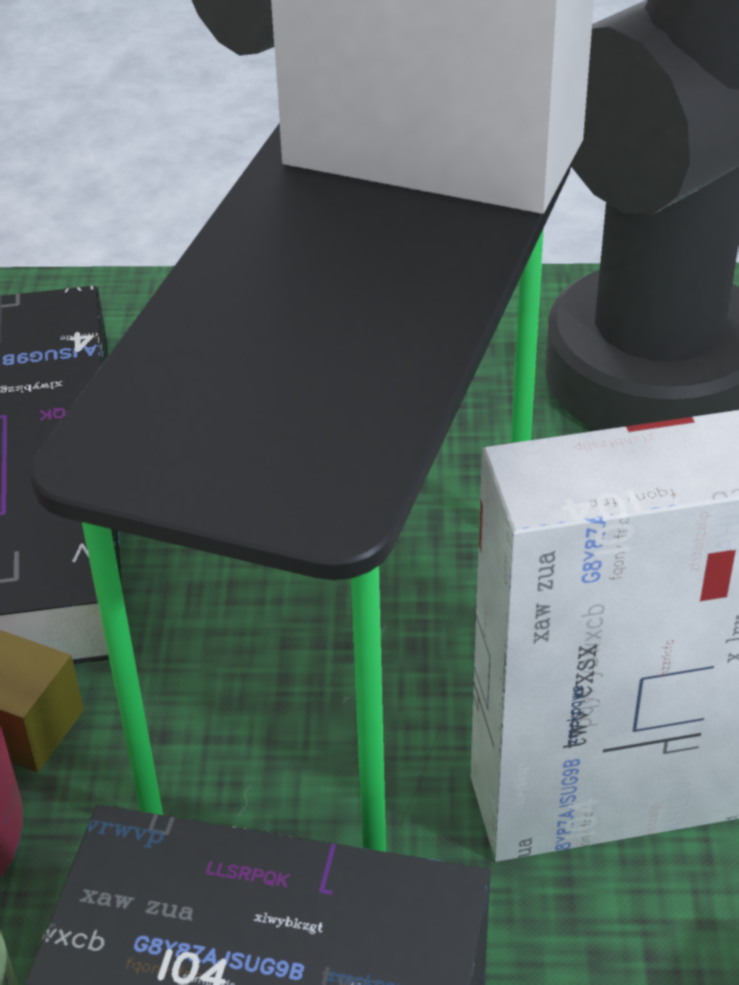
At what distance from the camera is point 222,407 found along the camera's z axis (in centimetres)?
48.2

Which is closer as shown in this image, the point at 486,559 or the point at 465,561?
the point at 486,559

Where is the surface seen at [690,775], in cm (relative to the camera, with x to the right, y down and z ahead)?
(11.4, 10.0, 57.7)

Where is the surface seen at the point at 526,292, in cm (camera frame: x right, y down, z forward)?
(5.9, -7.5, 61.1)

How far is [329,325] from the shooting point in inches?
20.06

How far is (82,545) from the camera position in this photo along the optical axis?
26.17 inches

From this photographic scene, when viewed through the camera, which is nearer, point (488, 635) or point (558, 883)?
point (488, 635)

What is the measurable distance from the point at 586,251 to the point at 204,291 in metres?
1.787

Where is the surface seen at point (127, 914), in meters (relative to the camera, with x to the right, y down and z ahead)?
(-0.073, 0.128, 0.493)

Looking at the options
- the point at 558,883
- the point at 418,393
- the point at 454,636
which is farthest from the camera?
the point at 454,636

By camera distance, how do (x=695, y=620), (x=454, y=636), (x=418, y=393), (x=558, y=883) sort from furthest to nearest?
(x=454, y=636), (x=558, y=883), (x=695, y=620), (x=418, y=393)

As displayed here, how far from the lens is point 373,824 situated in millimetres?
546

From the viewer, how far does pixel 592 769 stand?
56.3cm

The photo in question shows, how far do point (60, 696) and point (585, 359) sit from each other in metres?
0.285

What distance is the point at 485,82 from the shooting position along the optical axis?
52.5 centimetres

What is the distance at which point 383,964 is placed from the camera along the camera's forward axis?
479 mm

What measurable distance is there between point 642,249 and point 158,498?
32.7 cm

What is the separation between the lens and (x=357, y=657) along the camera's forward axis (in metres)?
0.489

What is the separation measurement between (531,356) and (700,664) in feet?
0.504

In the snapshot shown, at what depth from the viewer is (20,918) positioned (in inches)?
22.79

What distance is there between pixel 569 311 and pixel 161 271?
226mm

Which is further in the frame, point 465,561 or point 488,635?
point 465,561

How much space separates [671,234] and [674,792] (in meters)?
0.246
